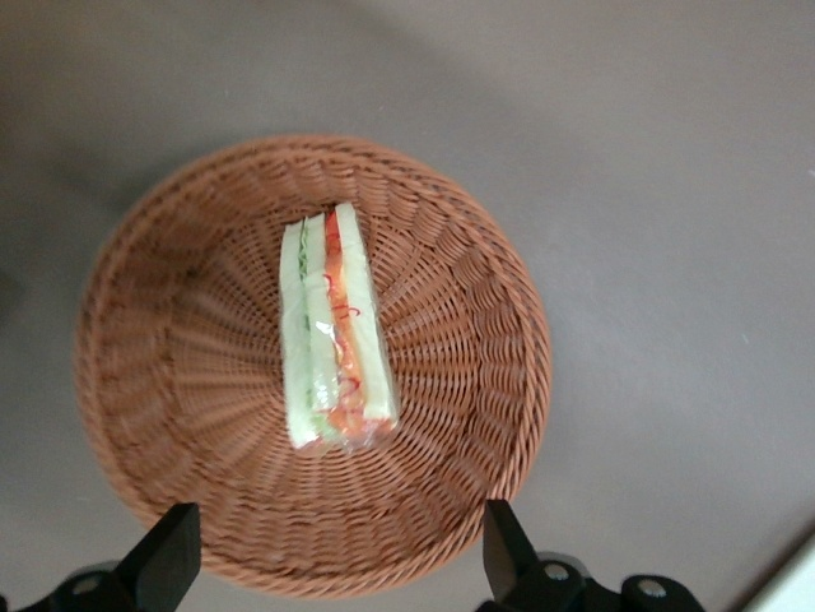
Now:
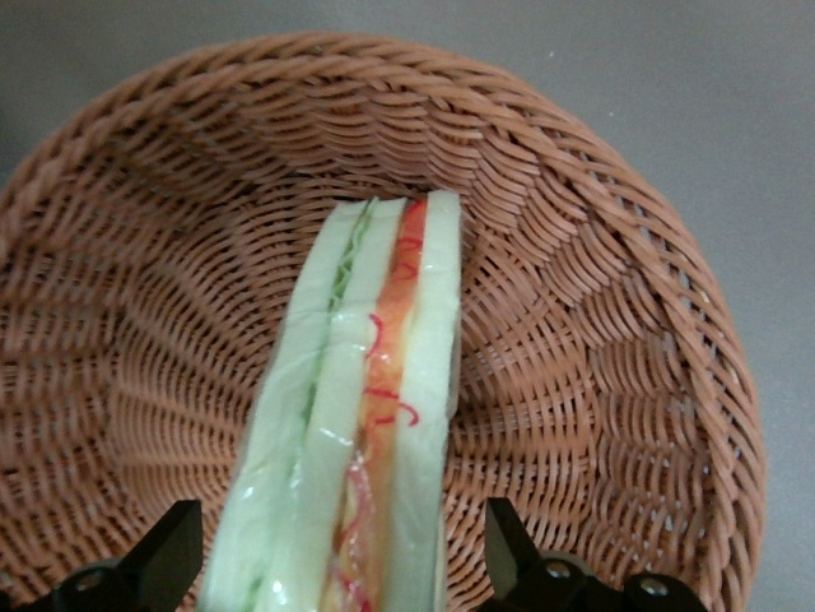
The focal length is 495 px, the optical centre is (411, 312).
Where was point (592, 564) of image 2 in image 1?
[487, 385]
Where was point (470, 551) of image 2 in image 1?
[421, 404]
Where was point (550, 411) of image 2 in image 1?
[440, 309]
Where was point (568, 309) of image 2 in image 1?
[432, 248]
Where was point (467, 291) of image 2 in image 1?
[373, 255]
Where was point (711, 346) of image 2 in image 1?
[495, 244]
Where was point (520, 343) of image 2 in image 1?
[411, 275]
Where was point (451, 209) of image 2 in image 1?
[349, 212]
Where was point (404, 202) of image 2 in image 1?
[323, 215]
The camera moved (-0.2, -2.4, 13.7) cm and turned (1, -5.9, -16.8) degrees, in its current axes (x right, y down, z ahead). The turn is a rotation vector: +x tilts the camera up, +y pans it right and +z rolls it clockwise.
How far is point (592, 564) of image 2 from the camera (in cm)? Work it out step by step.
Same point in image 1: (487, 385)
Lens distortion: small
Without the rotation = (487, 385) rotated by (-1, 5.9, 16.8) degrees = (513, 422)
Shift in y = 422 - 564 = -142 px
Pixels from centre = 422 - 312 = 110 px
Depth = (focal length * move down - pixels from centre * move ahead) / shift = (495 * (-2.4) - 110 * 13.7) / (-142) = (-1188 - 1507) / (-142) = -2695 / (-142) = 19.0 cm
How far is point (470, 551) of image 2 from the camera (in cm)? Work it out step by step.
Same point in image 1: (421, 404)
Lens distortion: small
Without the rotation = (421, 404) rotated by (-1, 5.9, 16.8) degrees = (443, 420)
Shift in y = 420 - 551 = -131 px
Pixels from centre = 420 - 312 = 108 px
Depth = (focal length * move down - pixels from centre * move ahead) / shift = (495 * (-2.4) - 108 * 13.7) / (-131) = (-1188 - 1479.6) / (-131) = -2667.6 / (-131) = 20.4 cm
